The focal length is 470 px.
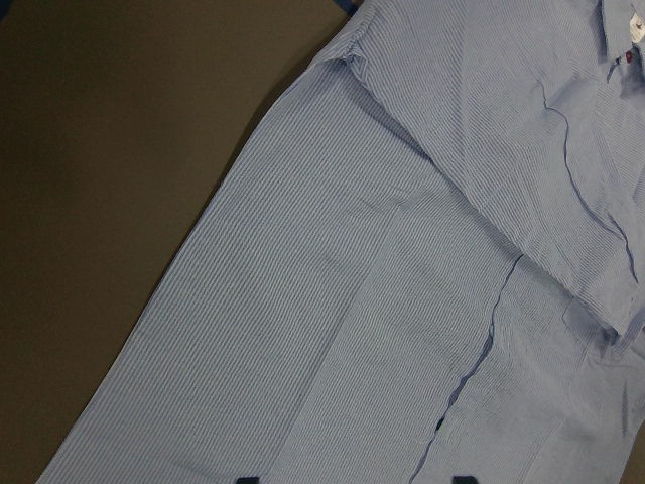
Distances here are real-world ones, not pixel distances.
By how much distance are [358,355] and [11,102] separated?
0.917 feet

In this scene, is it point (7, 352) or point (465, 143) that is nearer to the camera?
point (7, 352)

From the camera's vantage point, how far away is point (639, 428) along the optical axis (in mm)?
536

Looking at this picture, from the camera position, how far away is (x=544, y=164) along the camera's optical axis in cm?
42.0

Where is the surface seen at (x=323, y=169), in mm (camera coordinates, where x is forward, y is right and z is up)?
(340, 0, 54)

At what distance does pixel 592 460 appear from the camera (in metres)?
0.501

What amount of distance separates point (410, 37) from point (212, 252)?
0.216 metres

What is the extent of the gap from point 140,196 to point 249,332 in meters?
0.115

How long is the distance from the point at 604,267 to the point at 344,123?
12.39 inches

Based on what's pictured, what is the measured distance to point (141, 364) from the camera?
0.964 ft

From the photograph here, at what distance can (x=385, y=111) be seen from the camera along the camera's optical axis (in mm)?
359

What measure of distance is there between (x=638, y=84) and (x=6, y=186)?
0.574 metres

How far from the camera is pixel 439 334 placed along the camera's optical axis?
0.395 meters

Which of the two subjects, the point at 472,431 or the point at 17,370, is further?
the point at 472,431

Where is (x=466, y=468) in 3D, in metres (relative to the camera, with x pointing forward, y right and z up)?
(0.422, 0.129, -0.202)

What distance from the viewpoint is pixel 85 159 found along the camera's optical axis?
273 millimetres

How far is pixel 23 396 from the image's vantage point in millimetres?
268

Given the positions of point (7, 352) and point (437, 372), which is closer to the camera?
point (7, 352)

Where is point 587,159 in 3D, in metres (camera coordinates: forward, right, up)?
(0.456, 0.257, 0.083)

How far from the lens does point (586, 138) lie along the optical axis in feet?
1.477

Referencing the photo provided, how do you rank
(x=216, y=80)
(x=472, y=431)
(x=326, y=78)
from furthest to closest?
(x=472, y=431) > (x=326, y=78) > (x=216, y=80)

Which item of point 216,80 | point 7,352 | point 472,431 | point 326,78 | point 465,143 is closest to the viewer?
point 7,352

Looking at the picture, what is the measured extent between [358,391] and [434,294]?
10.1cm
